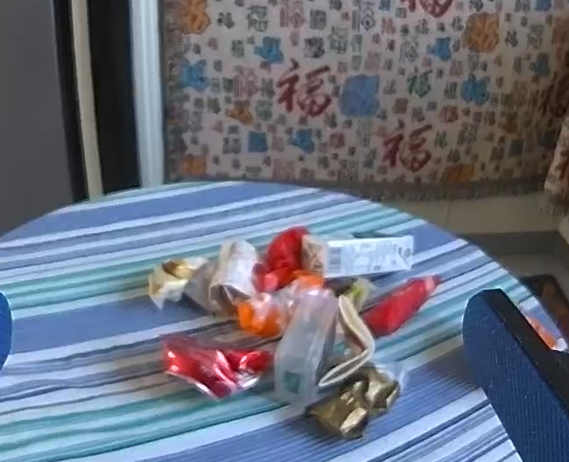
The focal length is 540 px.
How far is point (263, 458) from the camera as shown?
381mm

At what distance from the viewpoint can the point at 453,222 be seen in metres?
1.290

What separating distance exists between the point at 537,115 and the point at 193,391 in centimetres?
103.6

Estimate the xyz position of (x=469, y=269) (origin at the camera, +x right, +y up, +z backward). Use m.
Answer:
(0.216, -0.049, -0.606)

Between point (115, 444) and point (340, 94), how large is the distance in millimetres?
867

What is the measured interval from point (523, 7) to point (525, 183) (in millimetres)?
431

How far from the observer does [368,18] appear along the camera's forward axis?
39.05 inches

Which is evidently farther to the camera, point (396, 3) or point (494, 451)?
point (396, 3)

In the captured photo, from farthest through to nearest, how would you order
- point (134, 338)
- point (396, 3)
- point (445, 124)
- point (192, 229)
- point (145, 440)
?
point (445, 124) > point (396, 3) > point (192, 229) > point (134, 338) > point (145, 440)

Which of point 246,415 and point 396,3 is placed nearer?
point 246,415

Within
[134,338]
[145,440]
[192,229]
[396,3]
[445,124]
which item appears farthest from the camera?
[445,124]

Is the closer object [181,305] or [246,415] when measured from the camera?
[246,415]

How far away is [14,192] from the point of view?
3.677 feet

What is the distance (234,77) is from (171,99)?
142 millimetres

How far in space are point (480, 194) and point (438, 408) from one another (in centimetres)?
90.5

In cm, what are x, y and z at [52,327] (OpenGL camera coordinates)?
(-21.4, -9.7, -47.0)

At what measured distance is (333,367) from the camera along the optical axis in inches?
16.95

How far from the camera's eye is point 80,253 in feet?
1.885

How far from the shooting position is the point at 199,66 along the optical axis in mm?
1040

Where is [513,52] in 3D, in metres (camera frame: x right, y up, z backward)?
(0.503, 0.363, -1.045)

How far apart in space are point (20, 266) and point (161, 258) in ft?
0.518

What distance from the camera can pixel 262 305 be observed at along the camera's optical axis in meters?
0.479

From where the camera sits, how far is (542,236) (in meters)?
1.342
